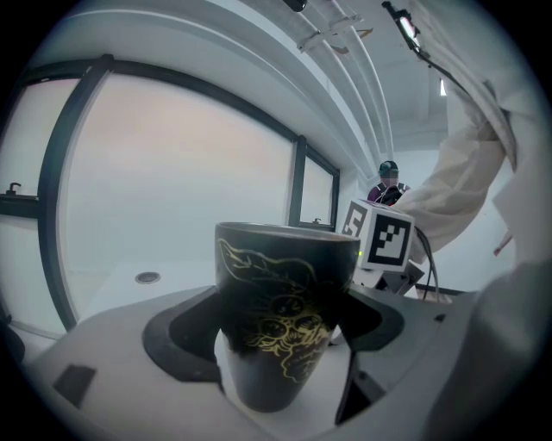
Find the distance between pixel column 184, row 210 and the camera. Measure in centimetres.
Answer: Close to 65.9 centimetres.
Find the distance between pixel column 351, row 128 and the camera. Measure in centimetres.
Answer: 115.6 centimetres or so.
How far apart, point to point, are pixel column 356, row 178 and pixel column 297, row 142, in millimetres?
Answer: About 1070 millimetres, straight-line.
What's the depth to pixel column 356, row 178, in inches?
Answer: It's 65.7 inches away.
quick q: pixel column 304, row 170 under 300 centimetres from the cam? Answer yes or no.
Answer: yes
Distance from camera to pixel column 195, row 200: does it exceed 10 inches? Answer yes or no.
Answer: yes
